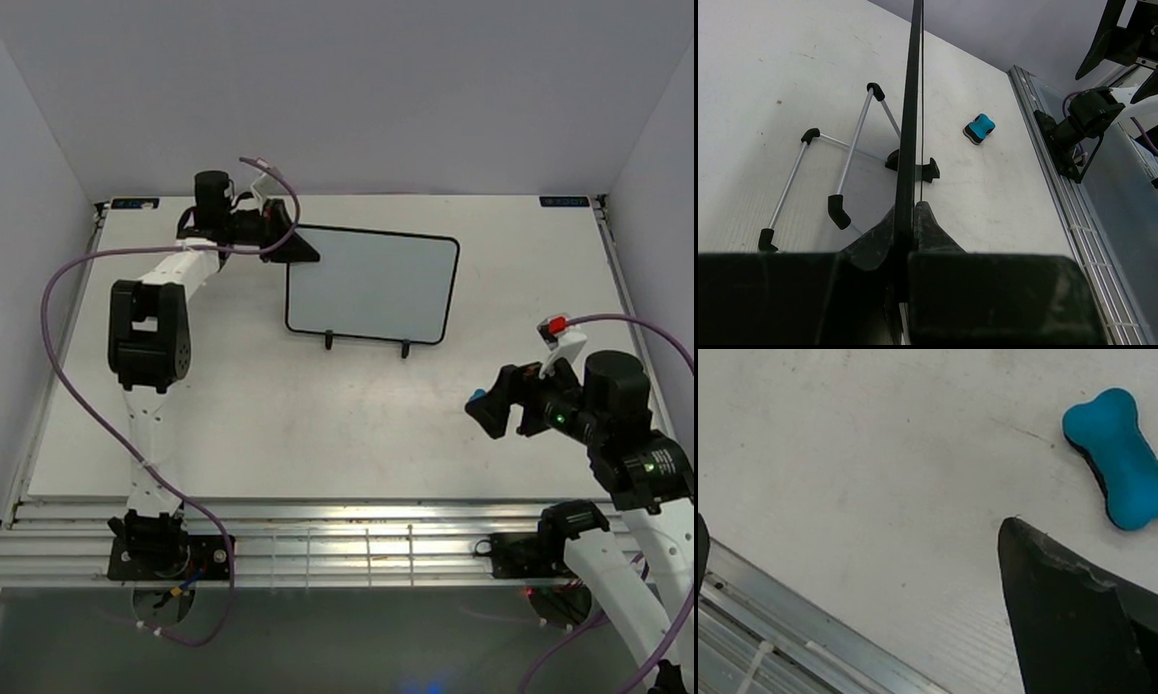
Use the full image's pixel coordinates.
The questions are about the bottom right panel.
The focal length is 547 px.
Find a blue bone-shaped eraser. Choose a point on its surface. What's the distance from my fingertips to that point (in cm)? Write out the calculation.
Where the fingertips would meet: pixel (851, 526), depth ≈ 14.9 cm
Blue bone-shaped eraser: pixel (1125, 461), depth ≈ 27.9 cm
Forward = object depth − fingertip depth = 27.9 − 14.9 = 13.0 cm
Right of the fingertips ≈ 13.5 cm
Down from the fingertips ≈ -1.9 cm
Straight-line distance = √(forward² + right² + down²) = √(13.0² + 13.5² + (-1.9)²) = 18.8 cm
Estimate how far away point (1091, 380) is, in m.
0.31
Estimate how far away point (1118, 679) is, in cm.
7.9
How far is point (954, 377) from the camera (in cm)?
34.2
